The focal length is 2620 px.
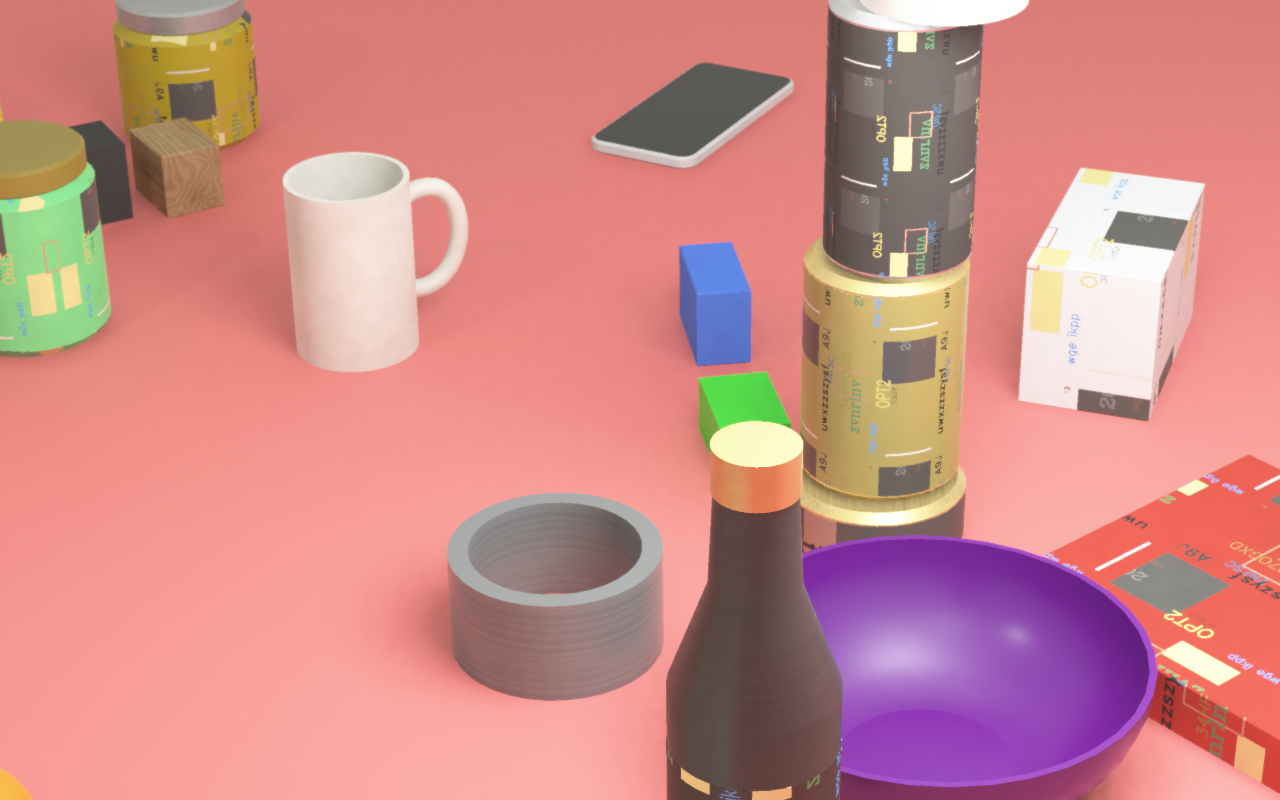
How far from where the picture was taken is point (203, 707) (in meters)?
1.117

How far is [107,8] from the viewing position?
1883mm

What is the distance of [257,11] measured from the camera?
6.148ft

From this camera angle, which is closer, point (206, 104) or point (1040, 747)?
point (1040, 747)

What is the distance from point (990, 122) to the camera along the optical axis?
167.5 cm

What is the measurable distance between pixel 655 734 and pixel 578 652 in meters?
0.048

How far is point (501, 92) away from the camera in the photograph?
173.1 cm

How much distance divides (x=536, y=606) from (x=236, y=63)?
64.5cm

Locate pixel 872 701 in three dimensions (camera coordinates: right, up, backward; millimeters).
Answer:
(98, -127, -1106)

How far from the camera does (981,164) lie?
1.617m

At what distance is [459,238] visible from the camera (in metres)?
1.417

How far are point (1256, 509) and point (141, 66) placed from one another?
2.515 ft

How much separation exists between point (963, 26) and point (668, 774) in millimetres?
364

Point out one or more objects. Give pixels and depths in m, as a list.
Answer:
- bowl [976,670]: 1.113 m
- phone [692,115]: 1.670 m

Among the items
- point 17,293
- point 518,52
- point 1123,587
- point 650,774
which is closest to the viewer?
point 650,774

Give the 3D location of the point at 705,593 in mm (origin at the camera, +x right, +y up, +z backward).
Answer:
(22, -64, -868)

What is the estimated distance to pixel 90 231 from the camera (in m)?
1.395

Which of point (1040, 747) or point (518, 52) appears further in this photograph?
point (518, 52)
